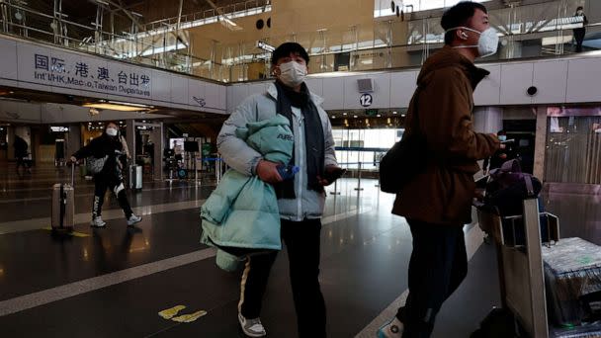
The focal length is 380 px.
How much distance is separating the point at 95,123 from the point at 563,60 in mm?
22837

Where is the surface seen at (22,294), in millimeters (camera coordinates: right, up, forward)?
(-2279, -1024, 3082)

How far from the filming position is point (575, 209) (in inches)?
335

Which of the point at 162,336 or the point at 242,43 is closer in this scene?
the point at 162,336

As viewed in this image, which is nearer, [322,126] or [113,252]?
[322,126]

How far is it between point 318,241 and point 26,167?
72.1ft

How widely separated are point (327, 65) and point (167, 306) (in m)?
13.3

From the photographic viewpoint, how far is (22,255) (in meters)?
4.19

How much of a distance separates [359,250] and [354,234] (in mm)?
867

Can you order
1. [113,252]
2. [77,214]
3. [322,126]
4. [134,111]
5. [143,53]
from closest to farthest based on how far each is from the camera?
[322,126] → [113,252] → [77,214] → [143,53] → [134,111]

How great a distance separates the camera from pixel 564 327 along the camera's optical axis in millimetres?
1929

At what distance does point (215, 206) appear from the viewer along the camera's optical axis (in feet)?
6.26

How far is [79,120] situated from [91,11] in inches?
448

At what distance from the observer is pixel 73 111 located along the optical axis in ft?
73.0

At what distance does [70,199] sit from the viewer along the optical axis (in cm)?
540

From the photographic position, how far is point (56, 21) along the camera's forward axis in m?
11.0

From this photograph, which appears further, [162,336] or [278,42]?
[278,42]

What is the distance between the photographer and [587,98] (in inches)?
437

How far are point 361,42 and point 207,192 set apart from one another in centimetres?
815

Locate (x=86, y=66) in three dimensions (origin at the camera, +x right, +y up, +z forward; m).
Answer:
(-6.44, 3.08, 11.32)

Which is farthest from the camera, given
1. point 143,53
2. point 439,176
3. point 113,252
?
point 143,53

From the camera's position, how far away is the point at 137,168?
1116 centimetres

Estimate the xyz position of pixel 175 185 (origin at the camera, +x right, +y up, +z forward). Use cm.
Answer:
(-428, -56, 1287)
